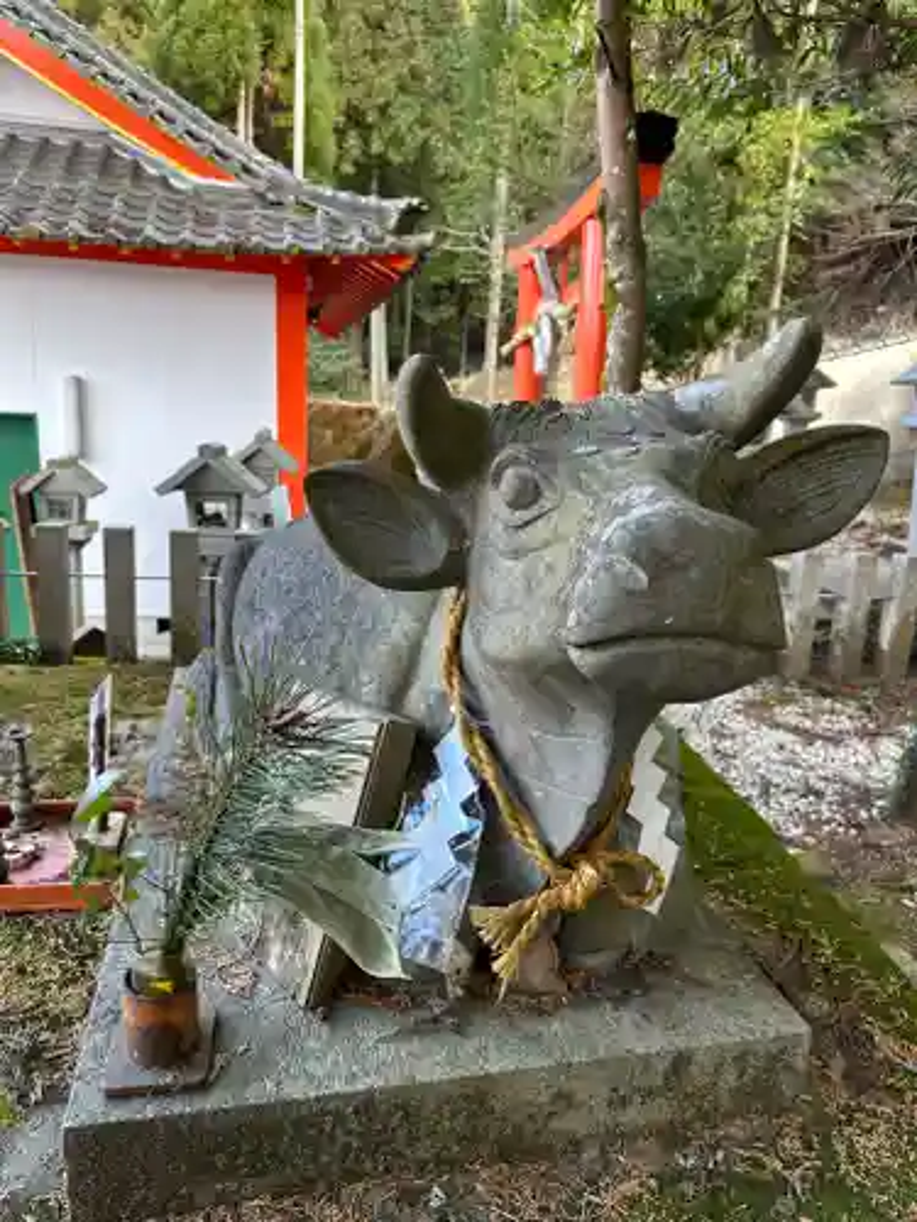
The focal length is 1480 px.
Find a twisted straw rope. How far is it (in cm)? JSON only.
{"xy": [522, 827], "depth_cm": 180.4}
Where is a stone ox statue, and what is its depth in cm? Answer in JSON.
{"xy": [556, 580], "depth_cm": 162.9}
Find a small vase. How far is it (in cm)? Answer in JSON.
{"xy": [162, 1013], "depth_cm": 171.7}
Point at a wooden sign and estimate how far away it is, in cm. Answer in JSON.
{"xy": [348, 810], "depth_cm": 185.6}
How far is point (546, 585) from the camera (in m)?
1.640
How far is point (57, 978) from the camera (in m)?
2.121
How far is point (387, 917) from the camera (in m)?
1.765
